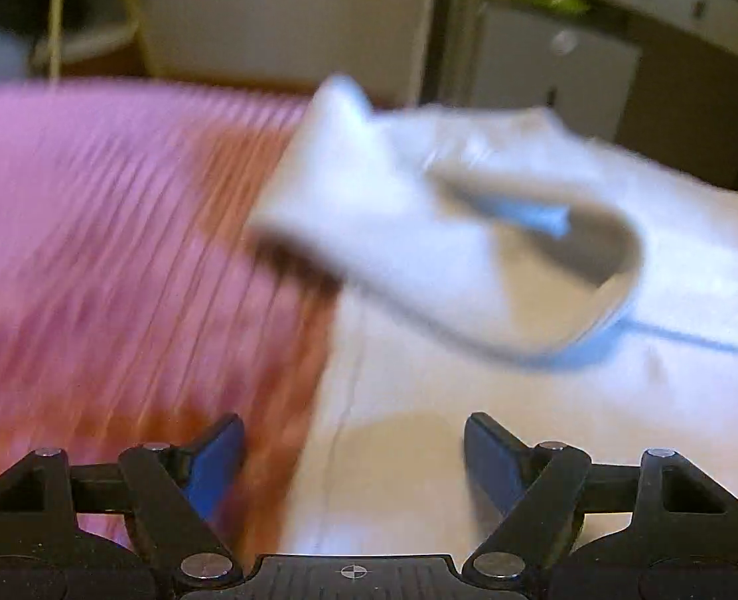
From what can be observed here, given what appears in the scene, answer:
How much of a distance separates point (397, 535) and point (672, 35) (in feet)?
5.669

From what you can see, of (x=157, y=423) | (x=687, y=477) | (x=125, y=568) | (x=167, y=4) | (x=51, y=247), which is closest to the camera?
(x=125, y=568)

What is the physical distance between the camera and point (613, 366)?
0.640 feet

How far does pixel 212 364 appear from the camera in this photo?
0.592ft

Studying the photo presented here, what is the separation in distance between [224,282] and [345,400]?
3.32 inches

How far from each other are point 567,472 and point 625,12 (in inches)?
53.45

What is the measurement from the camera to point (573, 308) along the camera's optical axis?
19.5cm

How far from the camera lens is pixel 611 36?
3.198 feet

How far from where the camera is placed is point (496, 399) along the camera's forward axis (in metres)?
0.176

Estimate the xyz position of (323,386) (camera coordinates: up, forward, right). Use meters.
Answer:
(-0.029, 0.165, -0.015)

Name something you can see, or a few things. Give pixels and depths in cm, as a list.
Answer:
- white garment [550, 368]: 18.9 cm
- pink bedspread [19, 275]: 20.5 cm

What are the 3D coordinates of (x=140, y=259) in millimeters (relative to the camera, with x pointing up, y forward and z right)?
(19, 217, -107)

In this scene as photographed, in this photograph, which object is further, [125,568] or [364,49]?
[364,49]

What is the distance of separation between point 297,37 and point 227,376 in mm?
1671

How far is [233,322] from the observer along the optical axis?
0.196 metres

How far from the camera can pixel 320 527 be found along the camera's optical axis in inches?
5.08

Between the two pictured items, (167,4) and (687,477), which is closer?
(687,477)

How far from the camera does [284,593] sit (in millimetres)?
57
